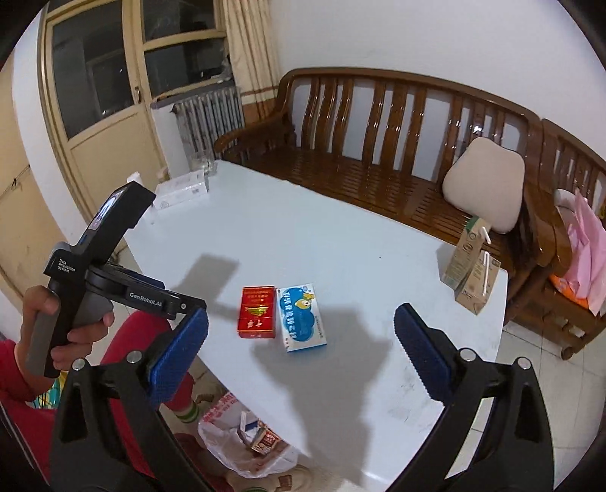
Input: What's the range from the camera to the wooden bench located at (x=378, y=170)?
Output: 1.24 m
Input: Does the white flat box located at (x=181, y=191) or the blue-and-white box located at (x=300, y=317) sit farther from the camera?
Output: The white flat box
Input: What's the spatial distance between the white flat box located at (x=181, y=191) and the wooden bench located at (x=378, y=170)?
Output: 1.04 m
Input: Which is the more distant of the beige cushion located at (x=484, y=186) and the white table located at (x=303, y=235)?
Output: The beige cushion
